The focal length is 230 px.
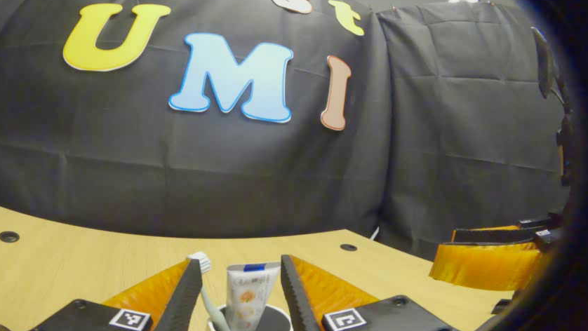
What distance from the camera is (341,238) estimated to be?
2.560ft

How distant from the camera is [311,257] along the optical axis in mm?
579

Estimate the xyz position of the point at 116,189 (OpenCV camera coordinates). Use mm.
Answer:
(-487, 85, 482)

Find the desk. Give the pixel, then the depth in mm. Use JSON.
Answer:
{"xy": [74, 264], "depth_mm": 230}

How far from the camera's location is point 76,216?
0.403 metres

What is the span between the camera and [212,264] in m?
0.439

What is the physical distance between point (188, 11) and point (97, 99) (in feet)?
1.592

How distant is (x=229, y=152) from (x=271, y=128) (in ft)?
0.562

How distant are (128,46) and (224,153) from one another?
0.520 m

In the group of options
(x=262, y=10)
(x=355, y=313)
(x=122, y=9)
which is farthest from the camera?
(x=262, y=10)

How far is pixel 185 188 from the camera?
0.591m

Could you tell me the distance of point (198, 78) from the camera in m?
0.607

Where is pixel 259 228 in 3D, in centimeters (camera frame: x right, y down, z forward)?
(-11.0, 24.3, 72.2)

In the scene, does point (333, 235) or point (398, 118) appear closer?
point (333, 235)

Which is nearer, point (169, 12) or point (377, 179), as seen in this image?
point (169, 12)

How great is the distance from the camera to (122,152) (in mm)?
490

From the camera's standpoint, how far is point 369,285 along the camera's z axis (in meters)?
0.442

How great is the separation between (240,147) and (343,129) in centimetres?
44.1
